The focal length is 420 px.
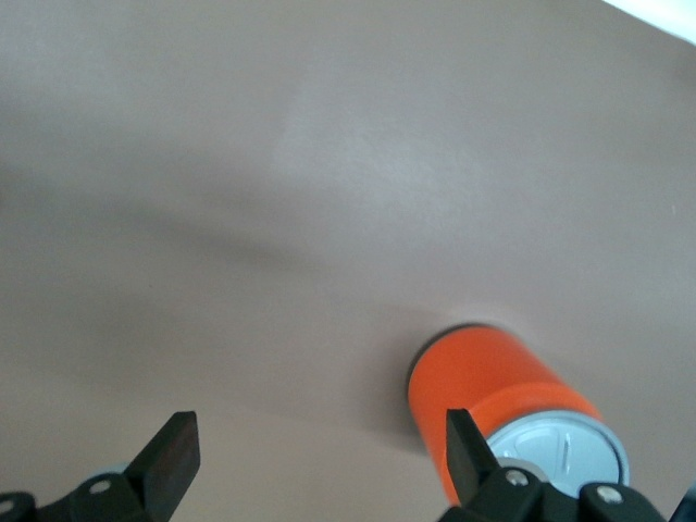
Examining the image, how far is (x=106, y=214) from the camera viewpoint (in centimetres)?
51.3

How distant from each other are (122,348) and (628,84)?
729 mm

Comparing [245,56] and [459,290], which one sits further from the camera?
[459,290]

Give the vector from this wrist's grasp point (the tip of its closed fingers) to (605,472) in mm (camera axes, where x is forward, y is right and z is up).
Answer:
(231, 252, -139)

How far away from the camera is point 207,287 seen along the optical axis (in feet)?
1.773

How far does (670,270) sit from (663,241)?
0.043 m

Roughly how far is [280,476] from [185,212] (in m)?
0.395

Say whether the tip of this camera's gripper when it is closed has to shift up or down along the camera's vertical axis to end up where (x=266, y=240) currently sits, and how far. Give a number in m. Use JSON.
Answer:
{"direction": "up", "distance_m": 0.087}

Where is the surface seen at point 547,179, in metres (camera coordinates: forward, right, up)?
(0.539, 0.254, 0.107)

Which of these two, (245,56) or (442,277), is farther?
(442,277)

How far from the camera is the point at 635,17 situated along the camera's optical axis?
0.504m

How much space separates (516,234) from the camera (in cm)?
55.2

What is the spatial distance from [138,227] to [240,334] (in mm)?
185

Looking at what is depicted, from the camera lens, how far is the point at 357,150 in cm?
51.7

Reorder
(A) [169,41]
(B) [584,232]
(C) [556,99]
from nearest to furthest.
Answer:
(A) [169,41] → (C) [556,99] → (B) [584,232]

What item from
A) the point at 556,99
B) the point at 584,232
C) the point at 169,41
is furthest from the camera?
the point at 584,232

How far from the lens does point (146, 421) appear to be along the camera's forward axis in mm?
574

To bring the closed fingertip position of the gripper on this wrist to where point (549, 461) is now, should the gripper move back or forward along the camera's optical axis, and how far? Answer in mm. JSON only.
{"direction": "forward", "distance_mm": 223}

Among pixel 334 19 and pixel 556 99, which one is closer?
pixel 334 19

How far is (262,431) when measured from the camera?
0.588 metres

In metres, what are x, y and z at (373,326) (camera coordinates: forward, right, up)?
(0.566, 0.031, -0.086)

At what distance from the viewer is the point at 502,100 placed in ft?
1.690

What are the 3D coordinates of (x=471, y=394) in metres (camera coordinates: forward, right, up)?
(0.433, 0.125, -0.136)

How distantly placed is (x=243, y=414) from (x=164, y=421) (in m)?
0.108

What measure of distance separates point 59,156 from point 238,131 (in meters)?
0.214

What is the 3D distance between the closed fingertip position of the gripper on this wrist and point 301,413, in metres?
0.452

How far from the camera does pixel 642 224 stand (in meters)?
0.560
